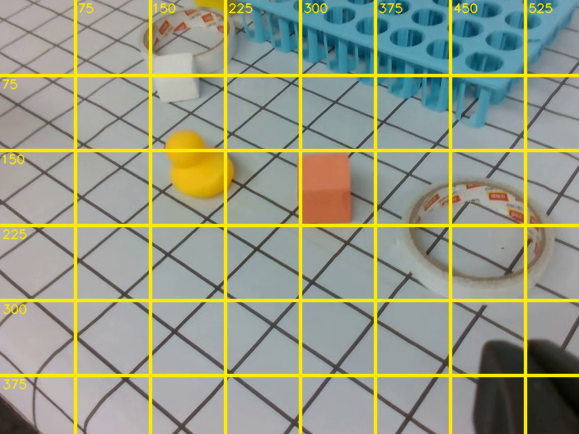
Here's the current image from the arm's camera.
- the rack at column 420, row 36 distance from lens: 18.7 inches.
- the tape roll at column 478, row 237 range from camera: 15.6 inches.
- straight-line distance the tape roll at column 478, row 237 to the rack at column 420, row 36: 7.1 inches.
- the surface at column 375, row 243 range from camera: 15.7 inches.
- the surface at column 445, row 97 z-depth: 18.3 inches.
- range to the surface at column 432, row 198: 15.9 inches.
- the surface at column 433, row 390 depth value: 13.0 inches.
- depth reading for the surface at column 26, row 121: 20.5 inches.
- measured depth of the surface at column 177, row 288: 15.2 inches.
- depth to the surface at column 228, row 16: 23.2 inches.
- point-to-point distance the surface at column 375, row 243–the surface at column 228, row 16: 12.4 inches.
